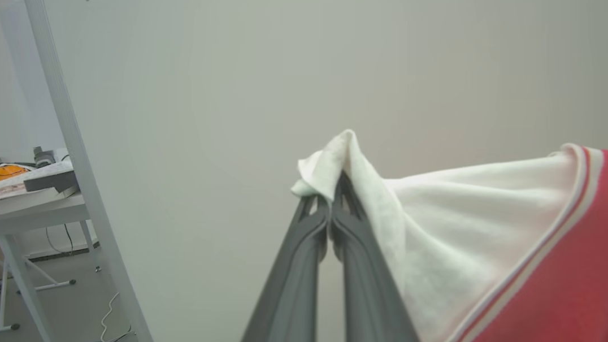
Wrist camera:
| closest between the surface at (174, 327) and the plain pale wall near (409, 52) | the plain pale wall near (409, 52) |
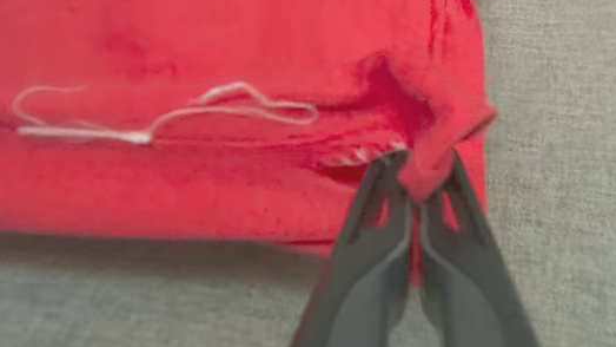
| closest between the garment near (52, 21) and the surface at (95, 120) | the surface at (95, 120) |
